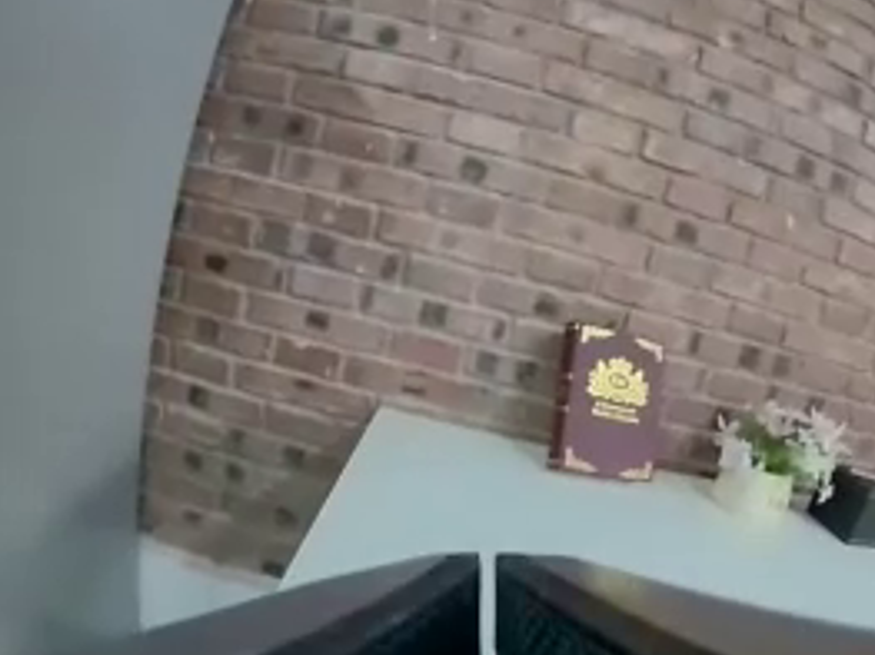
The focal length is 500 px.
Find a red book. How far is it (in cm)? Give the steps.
Position in the image: (610, 397)
Edge pixels: (602, 473), (619, 335)
Size in the image = sqrt((619 - 602)^2 + (473 - 335)^2) = 139 px
Physical size: about 21.0 cm
Depth = focal length * physical size / size in the image = 500 * 21.0 / 139 = 75.5 cm
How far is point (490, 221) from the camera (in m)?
0.774
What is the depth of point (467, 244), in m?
0.777
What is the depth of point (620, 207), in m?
0.779
